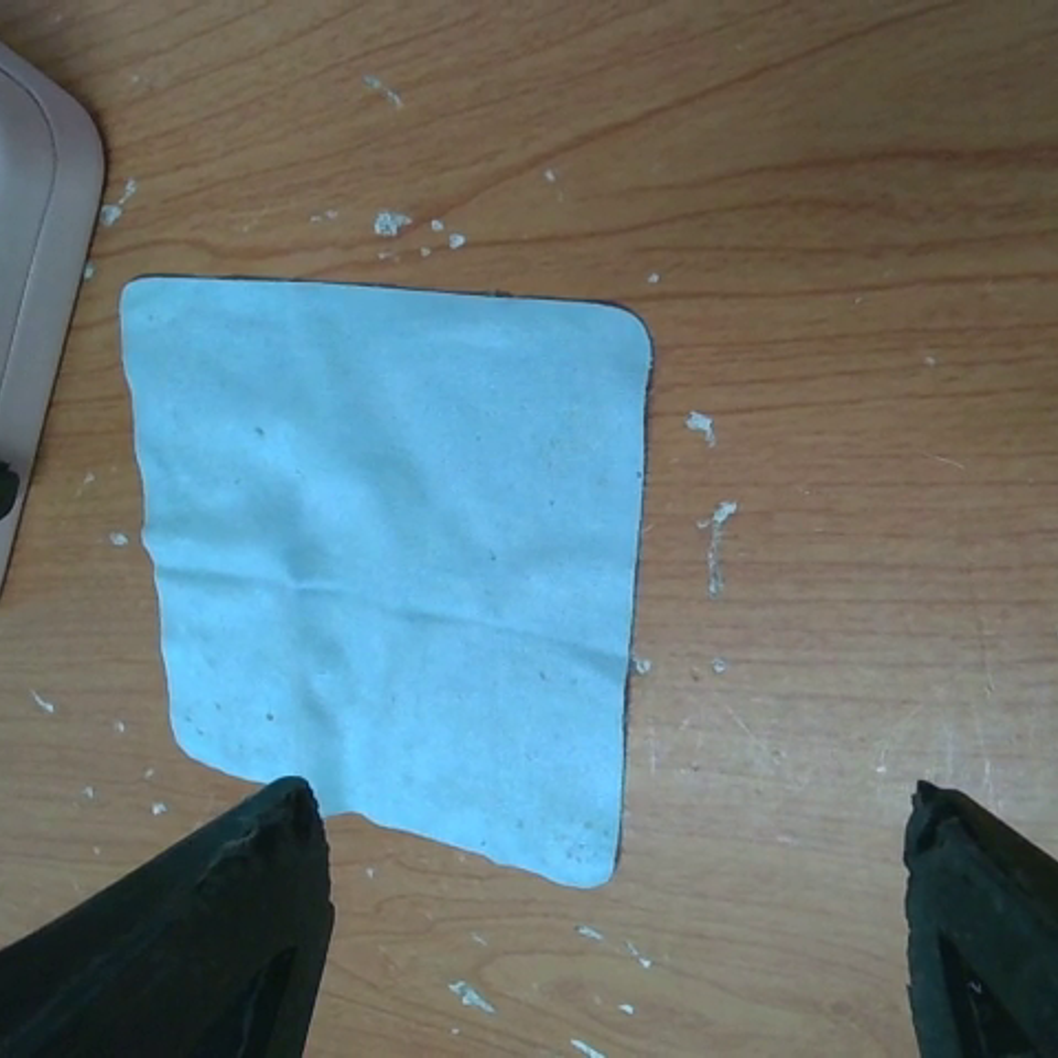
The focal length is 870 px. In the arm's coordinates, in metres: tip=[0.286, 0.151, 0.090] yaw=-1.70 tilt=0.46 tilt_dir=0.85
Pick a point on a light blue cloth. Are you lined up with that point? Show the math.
Light blue cloth: at (395, 474)
Spot straight below the gripper: (780, 604)
Error right in the picture: about -0.086 m
Error up in the picture: about 0.021 m
Picture right, in the arm's axes = (cos(yaw), sin(yaw)) = (cos(-1.70), sin(-1.70)) = (-0.129, -0.992)
Picture up, in the arm's axes = (-sin(yaw), cos(yaw)) = (0.992, -0.129)
Move = error right * picture right + error up * picture up = -0.086 * (-0.129, -0.992) + 0.021 * (0.992, -0.129) = (0.032, 0.083) m
New position = tip + move = (0.286, 0.151) + (0.032, 0.083) = (0.318, 0.234) m
Length of the move = sqrt(0.032^2 + 0.083^2) = 0.089 m
Lined up (within 0.02 m)? 0.089 >= 0.02, so no
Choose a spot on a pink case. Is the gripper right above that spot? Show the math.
Pink case: at (3, 153)
Spot straight below the gripper: (780, 604)
Error right in the picture: about -0.163 m
Error up in the picture: about 0.091 m
Picture right, in the arm's axes = (cos(yaw), sin(yaw)) = (cos(-1.70), sin(-1.70)) = (-0.129, -0.992)
Picture up, in the arm's axes = (-sin(yaw), cos(yaw)) = (0.992, -0.129)
Move = error right * picture right + error up * picture up = -0.163 * (-0.129, -0.992) + 0.091 * (0.992, -0.129) = (0.111, 0.150) m
New position = tip + move = (0.286, 0.151) + (0.111, 0.150) = (0.397, 0.301) m
Length of the move = sqrt(0.111^2 + 0.150^2) = 0.187 m
Lined up (within 0.02 m)? 0.187 >= 0.02, so no
